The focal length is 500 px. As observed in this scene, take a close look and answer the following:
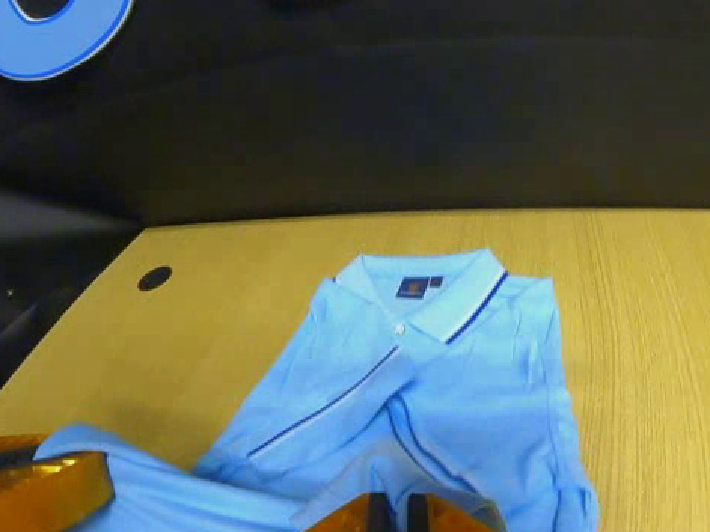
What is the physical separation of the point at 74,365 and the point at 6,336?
373 mm

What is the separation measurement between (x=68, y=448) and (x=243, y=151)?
0.433 m

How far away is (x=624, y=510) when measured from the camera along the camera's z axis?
23.3 centimetres

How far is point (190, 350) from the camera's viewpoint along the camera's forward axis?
48.5 centimetres

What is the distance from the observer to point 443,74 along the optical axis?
39.5 centimetres

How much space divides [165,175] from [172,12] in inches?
10.68

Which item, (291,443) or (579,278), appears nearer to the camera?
(291,443)

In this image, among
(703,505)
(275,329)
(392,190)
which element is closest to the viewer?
(703,505)

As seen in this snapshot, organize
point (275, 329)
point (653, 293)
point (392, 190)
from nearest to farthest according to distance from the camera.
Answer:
point (653, 293) < point (275, 329) < point (392, 190)

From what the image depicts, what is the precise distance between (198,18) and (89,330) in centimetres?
45.4

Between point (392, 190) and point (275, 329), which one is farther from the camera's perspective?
point (392, 190)

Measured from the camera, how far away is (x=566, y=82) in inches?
14.54

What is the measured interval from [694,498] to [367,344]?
0.302 meters

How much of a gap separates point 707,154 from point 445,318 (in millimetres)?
335

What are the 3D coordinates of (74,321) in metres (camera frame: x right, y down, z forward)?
(-0.405, 0.085, 0.607)

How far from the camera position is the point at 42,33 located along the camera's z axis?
0.384m

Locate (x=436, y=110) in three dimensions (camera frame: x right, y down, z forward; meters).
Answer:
(0.075, -0.168, 0.434)

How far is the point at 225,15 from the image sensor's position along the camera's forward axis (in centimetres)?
37.1

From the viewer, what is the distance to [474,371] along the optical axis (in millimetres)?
364

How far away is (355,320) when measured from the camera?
45.0 cm

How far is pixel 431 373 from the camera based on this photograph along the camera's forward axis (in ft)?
1.223

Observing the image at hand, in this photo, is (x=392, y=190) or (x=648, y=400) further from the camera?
(x=392, y=190)

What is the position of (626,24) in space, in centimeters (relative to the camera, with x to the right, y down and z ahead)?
(21.5, -22.9, 30.3)
